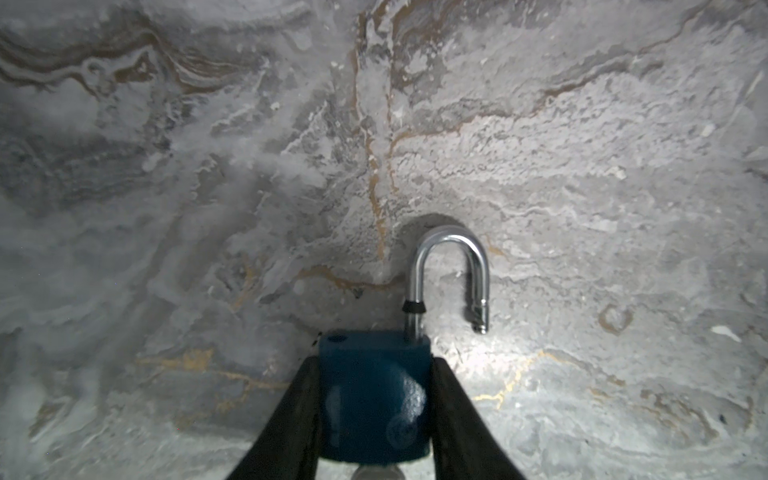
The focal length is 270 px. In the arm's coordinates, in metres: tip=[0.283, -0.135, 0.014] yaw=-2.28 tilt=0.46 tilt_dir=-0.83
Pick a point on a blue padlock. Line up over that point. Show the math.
Blue padlock: at (374, 395)
Where the gripper would land: (374, 369)
Offset right in the picture ≈ -0.001 m
Offset up in the picture ≈ 0.002 m
Picture right, in the arm's axes = (cos(yaw), sin(yaw)) = (cos(-2.28), sin(-2.28)) = (-0.651, -0.759)
Picture up, in the arm's axes = (-sin(yaw), cos(yaw)) = (0.759, -0.651)
Move = offset right * picture right + offset up * picture up = -0.001 * (-0.651, -0.759) + 0.002 * (0.759, -0.651) = (0.002, -0.001) m
Target = tip + move = (0.283, -0.135) + (0.002, -0.001) = (0.285, -0.136) m
Length of the move = sqrt(0.002^2 + (-0.001)^2) = 0.002 m
Lined up to begin with (within 0.02 m)? 0.002 < 0.02, so yes
